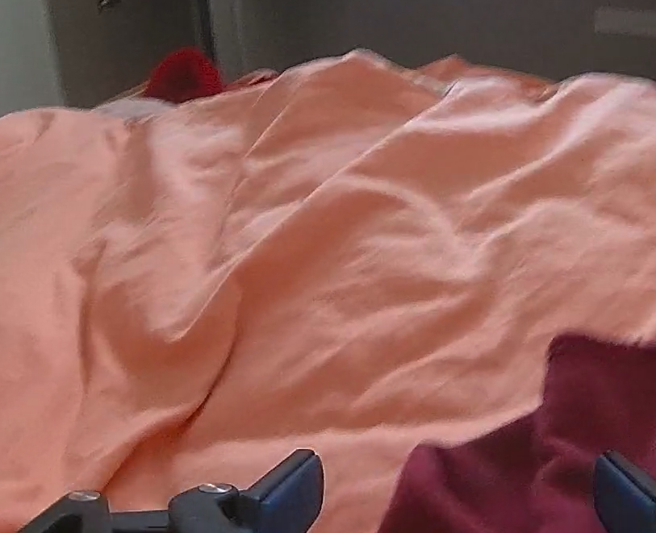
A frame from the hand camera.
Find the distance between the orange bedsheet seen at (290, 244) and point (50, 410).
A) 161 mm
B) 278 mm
A
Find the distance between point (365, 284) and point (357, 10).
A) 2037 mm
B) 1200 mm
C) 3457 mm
A
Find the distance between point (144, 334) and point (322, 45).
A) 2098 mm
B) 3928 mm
A
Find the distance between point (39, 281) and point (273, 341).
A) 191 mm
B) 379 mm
A
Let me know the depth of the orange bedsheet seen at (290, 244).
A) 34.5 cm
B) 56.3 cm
A
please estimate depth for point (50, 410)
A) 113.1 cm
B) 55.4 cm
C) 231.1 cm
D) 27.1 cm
D
